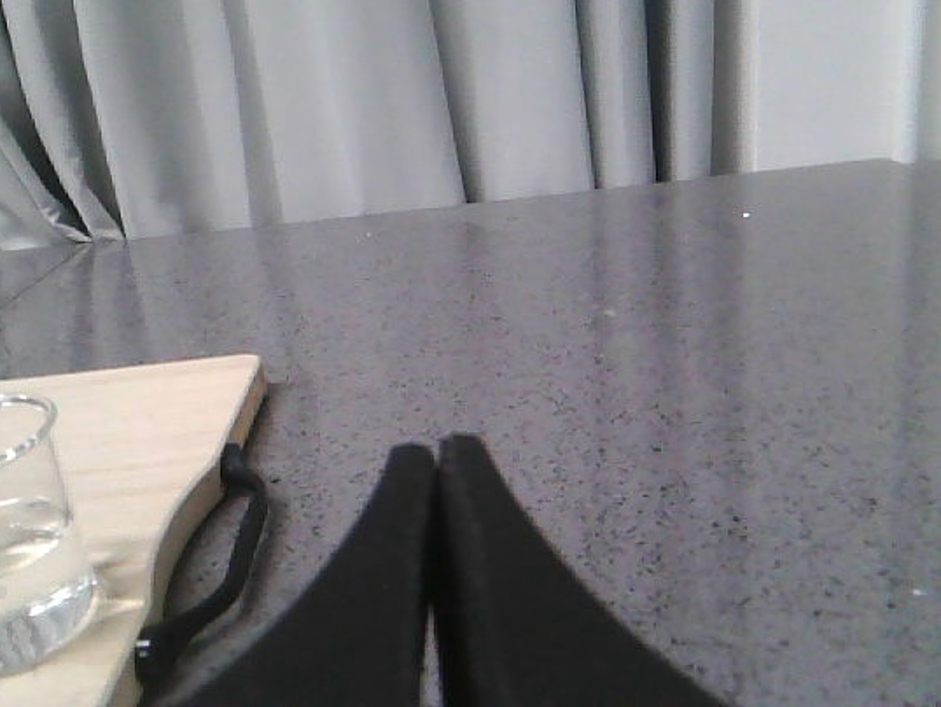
Q: lateral/vertical alignment correction for the black loop handle located at (161,641)
Use m.
A: Left 0.078 m, down 0.109 m.
Q: Estimate how far from the lens the black loop handle located at (161,641) is. Use m.
A: About 0.239 m.
